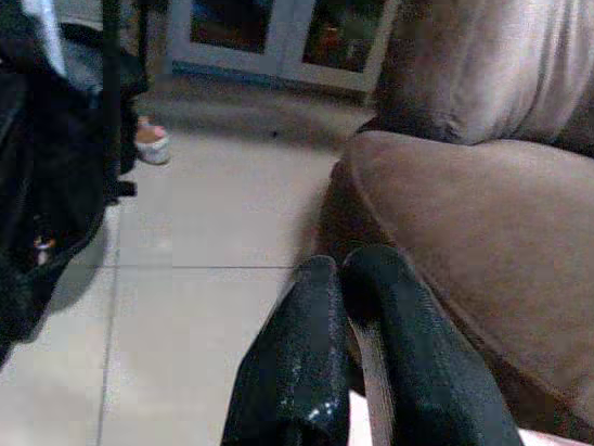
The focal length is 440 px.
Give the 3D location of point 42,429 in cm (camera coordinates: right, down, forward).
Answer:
(-30.5, 24.8, 53.3)

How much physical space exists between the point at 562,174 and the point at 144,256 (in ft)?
2.165

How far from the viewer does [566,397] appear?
29.3 cm

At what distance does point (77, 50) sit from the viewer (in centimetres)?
91.2

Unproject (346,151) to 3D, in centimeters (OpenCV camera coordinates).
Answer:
(6.3, -9.1, 55.8)

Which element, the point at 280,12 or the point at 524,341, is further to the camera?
the point at 280,12

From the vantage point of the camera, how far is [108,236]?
2.661 feet

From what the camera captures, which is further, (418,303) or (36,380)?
(36,380)

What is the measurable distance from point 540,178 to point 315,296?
1.541 feet

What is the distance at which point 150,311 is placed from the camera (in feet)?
2.302

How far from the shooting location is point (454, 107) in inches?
19.81

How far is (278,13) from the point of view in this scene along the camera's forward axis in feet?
4.422

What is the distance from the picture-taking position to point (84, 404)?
56.5cm

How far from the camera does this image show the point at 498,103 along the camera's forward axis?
1.769ft

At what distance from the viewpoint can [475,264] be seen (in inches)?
13.87

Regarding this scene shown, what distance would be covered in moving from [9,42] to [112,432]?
1.925ft

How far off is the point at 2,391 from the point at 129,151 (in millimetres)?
534

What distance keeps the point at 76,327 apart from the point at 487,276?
57.9cm

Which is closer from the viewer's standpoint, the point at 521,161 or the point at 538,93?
the point at 521,161

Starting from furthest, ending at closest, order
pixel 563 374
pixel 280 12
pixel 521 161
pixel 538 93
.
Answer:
pixel 280 12, pixel 538 93, pixel 521 161, pixel 563 374

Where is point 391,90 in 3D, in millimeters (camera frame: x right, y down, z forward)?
(112, -156, 514)

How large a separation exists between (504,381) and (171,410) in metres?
0.434

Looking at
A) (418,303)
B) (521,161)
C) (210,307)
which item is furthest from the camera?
(210,307)
